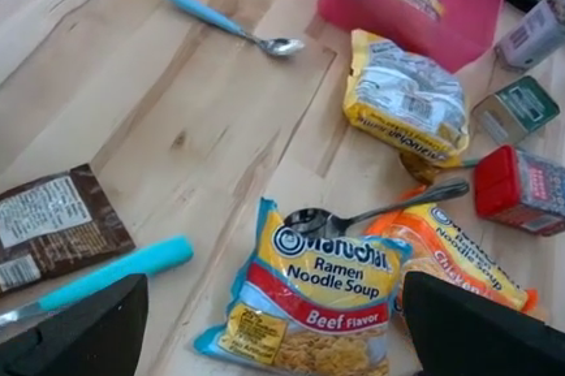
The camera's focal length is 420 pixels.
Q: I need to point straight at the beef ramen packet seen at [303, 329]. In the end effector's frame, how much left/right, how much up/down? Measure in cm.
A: 3.2 centimeters right and 11.0 centimeters down.
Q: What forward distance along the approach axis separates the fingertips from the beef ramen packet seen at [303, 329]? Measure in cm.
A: 13.9 centimeters.
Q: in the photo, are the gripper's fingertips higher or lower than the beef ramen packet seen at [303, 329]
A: Higher.
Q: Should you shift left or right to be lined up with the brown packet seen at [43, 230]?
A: Left.
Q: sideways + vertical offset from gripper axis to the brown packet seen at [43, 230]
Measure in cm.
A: 14.4 centimeters left and 5.2 centimeters down.
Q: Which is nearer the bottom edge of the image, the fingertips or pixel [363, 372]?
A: Pixel [363, 372].
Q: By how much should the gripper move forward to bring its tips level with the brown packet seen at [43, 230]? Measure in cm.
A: 16.9 centimeters.
